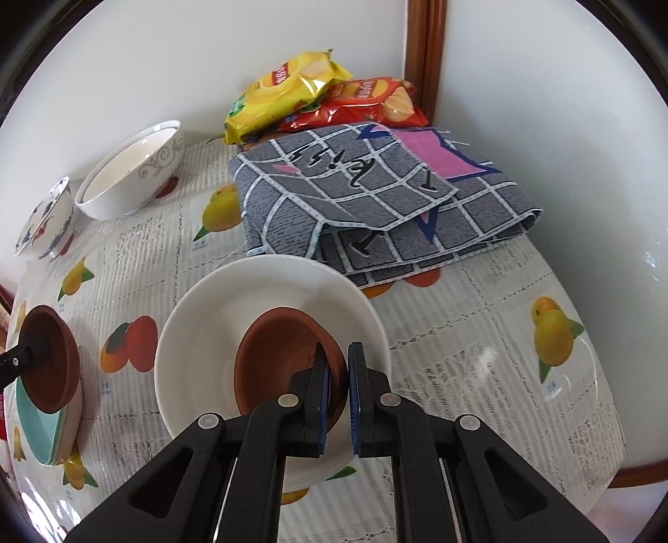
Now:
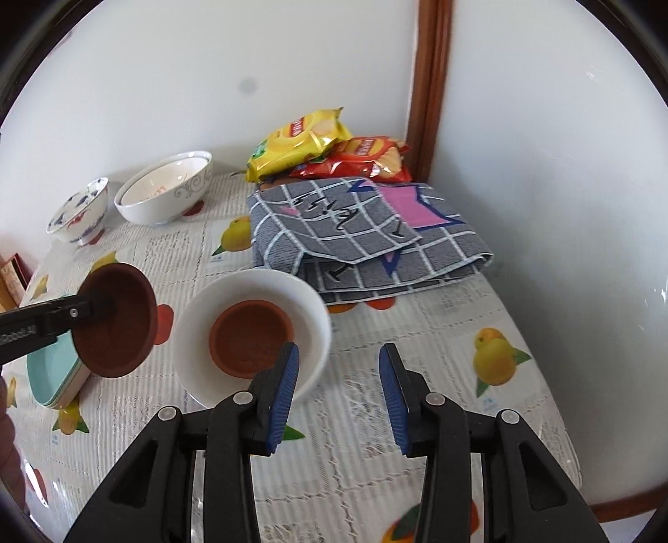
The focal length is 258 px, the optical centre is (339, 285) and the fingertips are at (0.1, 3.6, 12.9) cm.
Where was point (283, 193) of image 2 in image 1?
[274, 148]
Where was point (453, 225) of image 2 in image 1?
[489, 174]
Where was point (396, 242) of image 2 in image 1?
[431, 197]
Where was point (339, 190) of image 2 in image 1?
[345, 138]
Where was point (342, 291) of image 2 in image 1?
[375, 269]
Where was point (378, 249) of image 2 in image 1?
[412, 209]
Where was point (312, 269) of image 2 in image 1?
[331, 243]
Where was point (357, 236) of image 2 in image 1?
[380, 193]
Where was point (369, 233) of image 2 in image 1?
[394, 188]
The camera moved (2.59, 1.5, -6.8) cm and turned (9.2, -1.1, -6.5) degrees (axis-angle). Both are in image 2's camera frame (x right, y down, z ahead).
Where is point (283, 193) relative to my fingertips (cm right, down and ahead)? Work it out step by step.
Match in image 1: (274, 148)
Lens distortion: too large to triangulate
Depth ≈ 32.2 cm
Right of the camera ≈ -7.5 cm
Down from the camera ≈ -12.2 cm
From the fingertips = (right, down, depth) - fingertips = (-7.5, -12.2, 32.2) - (0.1, 3.6, 12.9) = (-7.6, -15.8, 19.3) cm
Between the fingers? no
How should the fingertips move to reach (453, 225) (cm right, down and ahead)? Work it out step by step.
Match in image 1: (489, 174)
Lens distortion: too large to triangulate
Depth ≈ 29.0 cm
Right of the camera ≈ 14.0 cm
Down from the camera ≈ -7.4 cm
From the fingertips = (right, down, depth) - fingertips = (14.0, -7.4, 29.0) - (0.1, 3.6, 12.9) = (13.9, -11.0, 16.1) cm
Between the fingers? no
